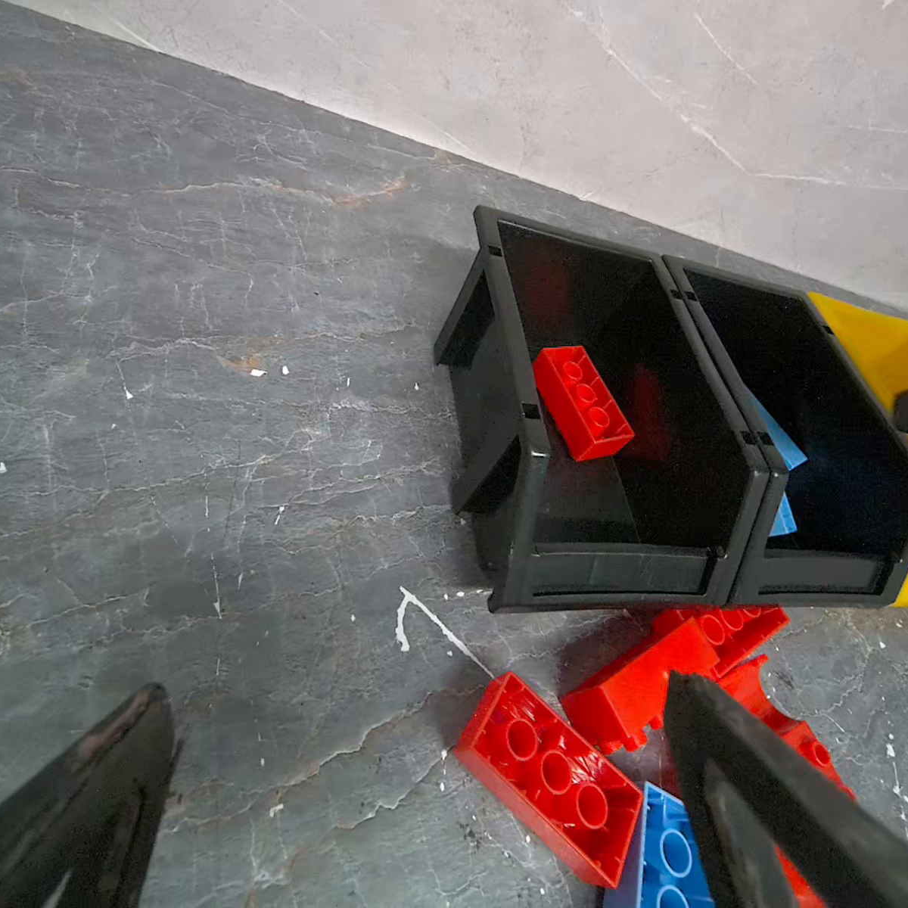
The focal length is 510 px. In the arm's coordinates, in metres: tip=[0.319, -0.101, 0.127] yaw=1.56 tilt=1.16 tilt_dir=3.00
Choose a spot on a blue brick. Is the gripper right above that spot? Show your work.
Blue brick: pixel (667, 881)
Where the gripper would land: (326, 792)
Gap right in the picture ≈ 0.121 m
Gap up in the picture ≈ -0.024 m
Picture right, in the arm's axes = (cos(yaw), sin(yaw)) = (cos(1.56), sin(1.56)) = (0.011, 1.000)
Picture up, in the arm's axes = (-sin(yaw), cos(yaw)) = (-1.000, 0.011)
Move = gap right · picture right + gap up · picture up = 0.121 · (0.011, 1.000) + (-0.024) · (-1.000, 0.011) = (0.025, 0.121) m
Goal = tip + move = (0.319, -0.101) + (0.025, 0.121) = (0.344, 0.020) m
Length of the move = √(0.025² + 0.121²) = 0.124 m
Lined up (within 0.02 m)? 0.124 ≥ 0.02, so no
